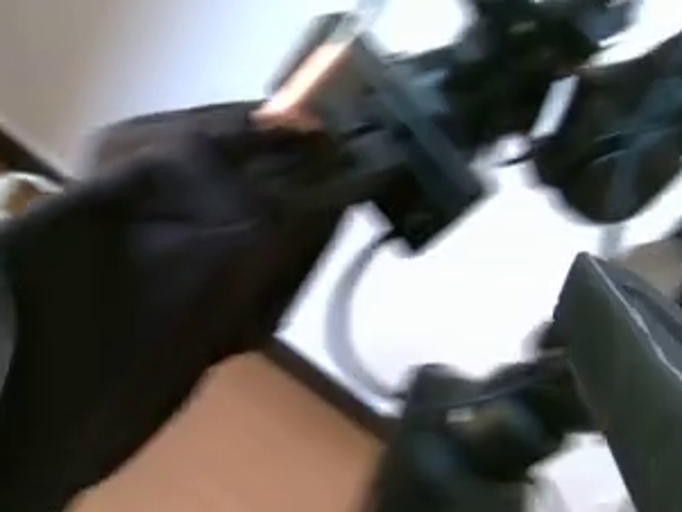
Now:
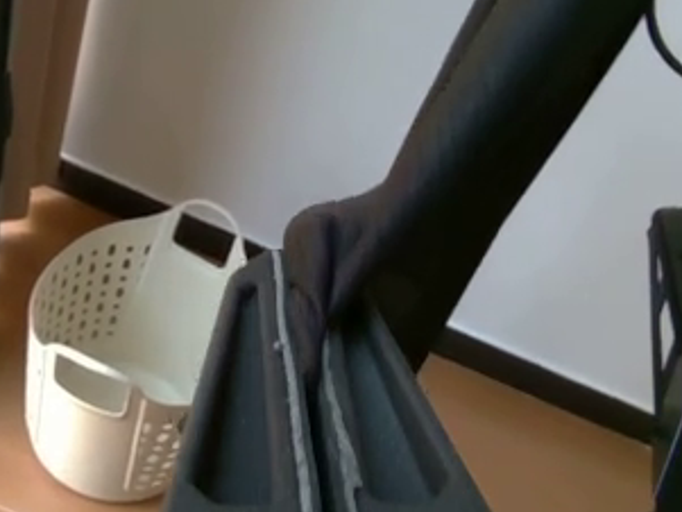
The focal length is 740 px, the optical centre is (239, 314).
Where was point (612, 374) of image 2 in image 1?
hidden
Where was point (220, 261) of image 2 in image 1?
hidden
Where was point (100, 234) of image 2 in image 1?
out of view
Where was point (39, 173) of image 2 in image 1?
out of view
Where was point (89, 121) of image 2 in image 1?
out of view
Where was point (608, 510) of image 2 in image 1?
out of view
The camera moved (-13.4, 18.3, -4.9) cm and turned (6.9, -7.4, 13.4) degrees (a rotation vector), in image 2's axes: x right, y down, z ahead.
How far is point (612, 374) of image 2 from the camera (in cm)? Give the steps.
In image 1: hidden, so can't triangulate
Estimated depth ≈ 172.2 cm
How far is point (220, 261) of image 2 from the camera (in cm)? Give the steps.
In image 1: hidden, so can't triangulate
Estimated depth ≈ 138.6 cm
